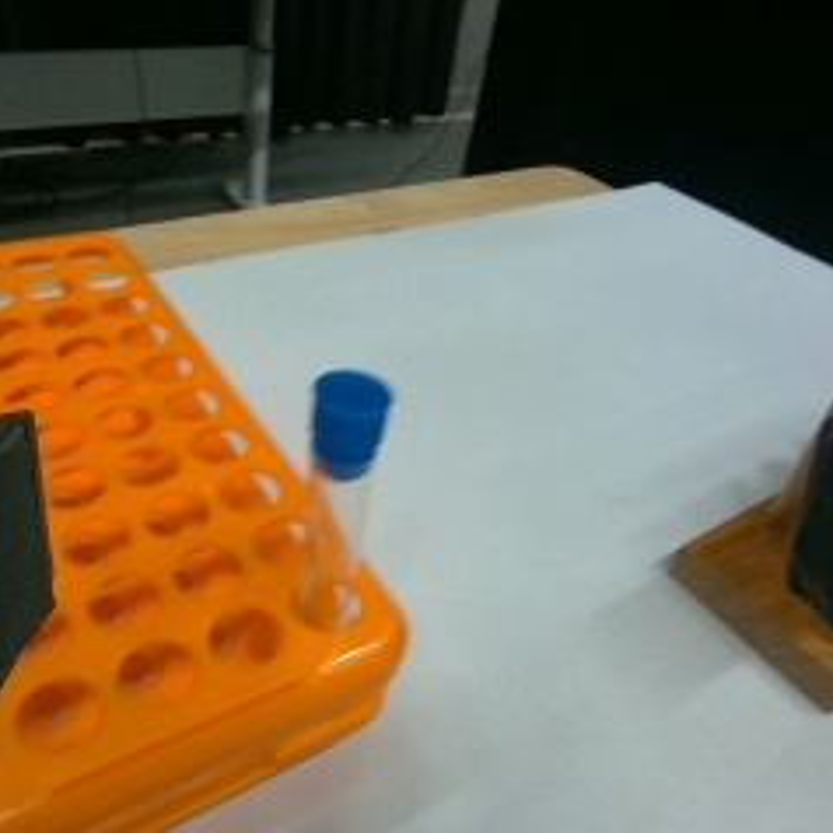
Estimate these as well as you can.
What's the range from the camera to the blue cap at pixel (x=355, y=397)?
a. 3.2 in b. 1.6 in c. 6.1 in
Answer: c
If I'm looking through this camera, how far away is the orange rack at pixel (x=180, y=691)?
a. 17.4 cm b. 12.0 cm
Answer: a
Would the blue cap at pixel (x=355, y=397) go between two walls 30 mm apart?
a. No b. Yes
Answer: b
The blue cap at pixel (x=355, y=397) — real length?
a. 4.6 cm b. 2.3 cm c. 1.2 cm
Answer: b
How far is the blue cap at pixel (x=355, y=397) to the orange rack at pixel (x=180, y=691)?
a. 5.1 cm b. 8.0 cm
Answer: b
